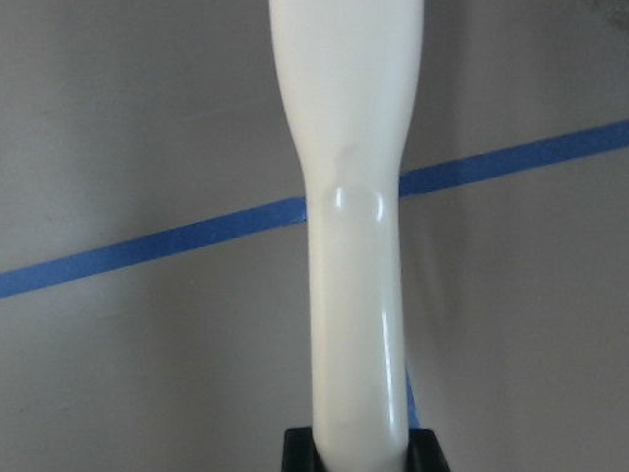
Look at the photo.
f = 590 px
* **point (60, 246) / the brush handle at (347, 142) distance:** 15.6 centimeters
* **point (108, 281) depth:** 25.4 centimeters
* **point (60, 246) depth from viewpoint:** 25.1 centimeters
* **real distance point (332, 28) to point (439, 266):** 12.7 centimeters
* **front-most of point (439, 266), the brush handle at (347, 142):** the brush handle at (347, 142)
* **sensor-to-point (356, 294) distance:** 14.7 centimeters
* **further back: point (565, 325) or point (381, 118):** point (565, 325)
* **point (108, 281) to point (356, 294) straight line:** 14.7 centimeters
